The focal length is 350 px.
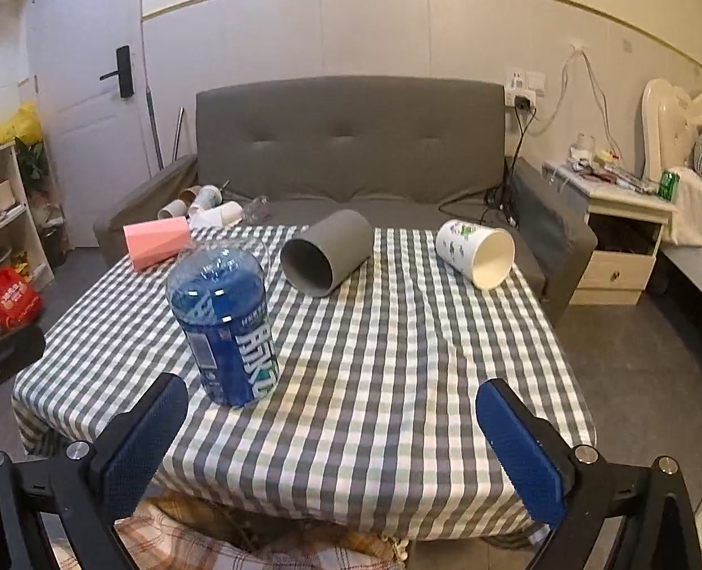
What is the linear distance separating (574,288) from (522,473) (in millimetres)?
903

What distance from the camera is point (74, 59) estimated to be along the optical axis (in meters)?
1.037

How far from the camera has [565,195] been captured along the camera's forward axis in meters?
1.044

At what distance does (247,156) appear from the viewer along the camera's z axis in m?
1.185

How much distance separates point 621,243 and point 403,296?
122.8 centimetres

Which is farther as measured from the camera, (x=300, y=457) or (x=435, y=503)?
(x=300, y=457)

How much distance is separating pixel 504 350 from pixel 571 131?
4.254ft

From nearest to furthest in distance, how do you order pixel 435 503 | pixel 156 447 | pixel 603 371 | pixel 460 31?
1. pixel 156 447
2. pixel 435 503
3. pixel 603 371
4. pixel 460 31

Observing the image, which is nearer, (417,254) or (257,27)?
(417,254)

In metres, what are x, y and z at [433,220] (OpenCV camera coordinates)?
(0.258, -0.200, 1.043)

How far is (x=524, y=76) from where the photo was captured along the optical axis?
40.17 inches

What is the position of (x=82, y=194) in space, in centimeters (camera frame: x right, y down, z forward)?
(-149.7, -50.5, 146.5)

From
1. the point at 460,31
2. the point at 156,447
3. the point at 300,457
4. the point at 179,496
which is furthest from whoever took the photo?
the point at 460,31

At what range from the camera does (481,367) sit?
285mm

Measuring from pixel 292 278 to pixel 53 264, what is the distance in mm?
2006

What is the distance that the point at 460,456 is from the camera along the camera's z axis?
0.704 ft

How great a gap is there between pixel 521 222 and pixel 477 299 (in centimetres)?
77.1

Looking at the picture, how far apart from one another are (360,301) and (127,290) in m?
0.306

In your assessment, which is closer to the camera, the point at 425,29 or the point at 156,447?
the point at 156,447

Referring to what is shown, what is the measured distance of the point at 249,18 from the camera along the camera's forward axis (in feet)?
3.261

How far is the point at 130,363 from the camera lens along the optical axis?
28.5 centimetres

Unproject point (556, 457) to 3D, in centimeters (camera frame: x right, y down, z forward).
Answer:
(4.9, 4.1, 6.4)

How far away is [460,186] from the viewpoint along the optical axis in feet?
3.751
